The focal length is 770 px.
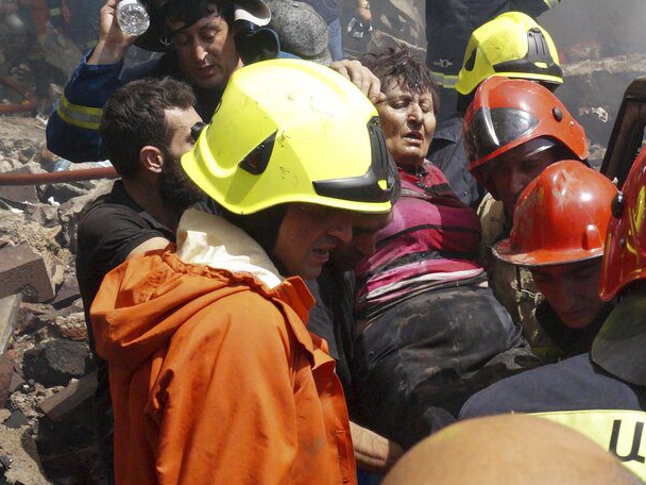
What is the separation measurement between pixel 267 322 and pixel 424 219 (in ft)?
3.91

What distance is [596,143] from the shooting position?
9.33 m

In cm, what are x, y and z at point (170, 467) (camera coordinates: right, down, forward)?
(-28, 42, 148)

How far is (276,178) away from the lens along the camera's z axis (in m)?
1.79

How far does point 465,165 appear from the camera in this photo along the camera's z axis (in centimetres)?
342

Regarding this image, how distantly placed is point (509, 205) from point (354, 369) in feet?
3.01

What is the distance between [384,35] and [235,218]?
11828 mm

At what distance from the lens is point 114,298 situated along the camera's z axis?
70.4 inches

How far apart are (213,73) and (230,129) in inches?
62.1

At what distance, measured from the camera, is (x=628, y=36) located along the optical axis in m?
14.1

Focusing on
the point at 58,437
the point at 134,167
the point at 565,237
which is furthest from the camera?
the point at 58,437

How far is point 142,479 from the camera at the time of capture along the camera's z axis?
1.60 metres

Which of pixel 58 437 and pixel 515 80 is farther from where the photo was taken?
pixel 58 437

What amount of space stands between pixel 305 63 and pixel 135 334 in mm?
832

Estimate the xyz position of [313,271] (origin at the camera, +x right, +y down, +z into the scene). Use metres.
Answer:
(-0.02, 0.07, 1.87)

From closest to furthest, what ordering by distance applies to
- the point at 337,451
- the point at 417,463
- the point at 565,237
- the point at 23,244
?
1. the point at 417,463
2. the point at 337,451
3. the point at 565,237
4. the point at 23,244

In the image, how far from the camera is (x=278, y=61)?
2002 mm

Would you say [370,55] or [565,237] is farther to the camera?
[370,55]

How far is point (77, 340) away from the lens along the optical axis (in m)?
5.53

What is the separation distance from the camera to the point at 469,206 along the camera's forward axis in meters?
3.06

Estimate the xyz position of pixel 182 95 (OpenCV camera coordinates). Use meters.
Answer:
(-0.48, -0.51, 2.73)

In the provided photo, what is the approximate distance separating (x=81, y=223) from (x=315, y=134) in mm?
1154
